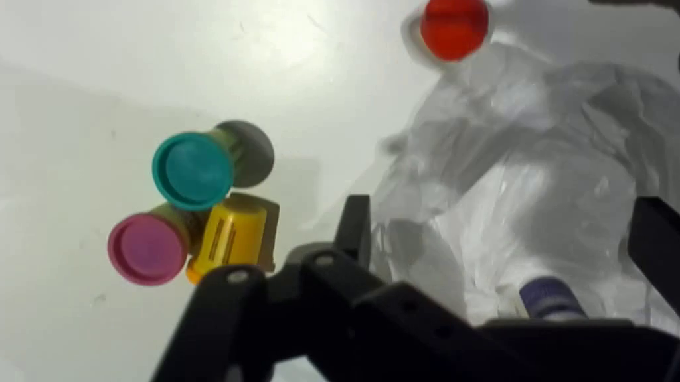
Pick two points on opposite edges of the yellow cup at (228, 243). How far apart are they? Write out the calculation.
Physical size ~ 4.1 cm
Edge pixels: (204, 233), (258, 257)
Size in pixels = sqrt((258 - 204)**2 + (257 - 233)**2) = 59 px
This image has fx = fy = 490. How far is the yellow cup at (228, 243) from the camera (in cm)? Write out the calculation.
Distance from the camera = focal length * physical size / size in pixels = 490 * 4.1 / 59 = 34.1 cm
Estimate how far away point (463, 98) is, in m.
0.321
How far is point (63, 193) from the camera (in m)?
0.379
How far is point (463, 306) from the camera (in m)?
0.381
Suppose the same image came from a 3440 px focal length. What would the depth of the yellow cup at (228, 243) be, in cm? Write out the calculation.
Distance from the camera = focal length * physical size / size in pixels = 3440 * 4.1 / 59 = 239.1 cm
